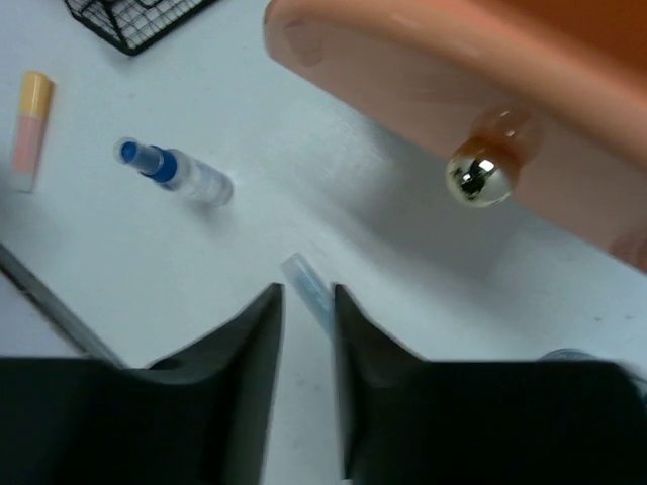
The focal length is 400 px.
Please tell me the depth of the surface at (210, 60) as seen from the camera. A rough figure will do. 37 cm.
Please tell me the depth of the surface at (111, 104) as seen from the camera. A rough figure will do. 39 cm.
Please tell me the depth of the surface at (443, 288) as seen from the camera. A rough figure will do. 33 cm.
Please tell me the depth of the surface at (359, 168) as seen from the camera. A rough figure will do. 35 cm.
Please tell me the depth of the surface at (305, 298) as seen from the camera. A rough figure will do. 34 cm.
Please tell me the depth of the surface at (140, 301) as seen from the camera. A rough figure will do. 38 cm.
